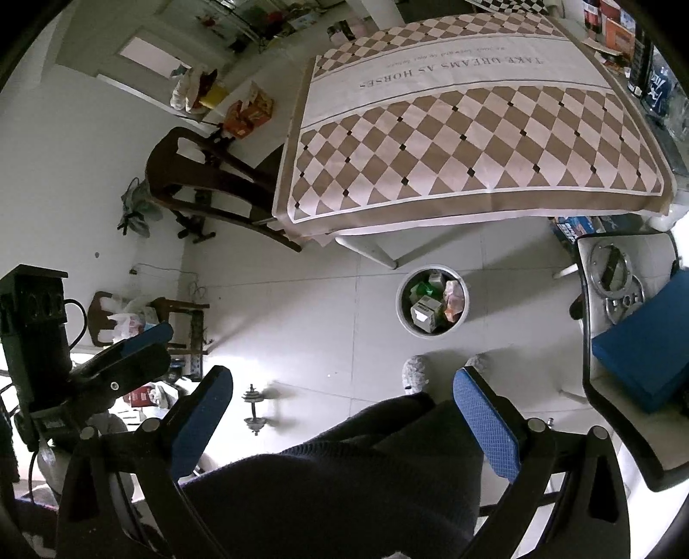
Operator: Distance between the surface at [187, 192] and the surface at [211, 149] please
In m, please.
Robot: 1.50 meters.
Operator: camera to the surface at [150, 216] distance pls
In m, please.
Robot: 1.64 meters.
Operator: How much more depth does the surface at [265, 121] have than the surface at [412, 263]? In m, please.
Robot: 0.85 meters.
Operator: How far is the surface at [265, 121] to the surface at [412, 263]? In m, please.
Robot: 1.95 meters.
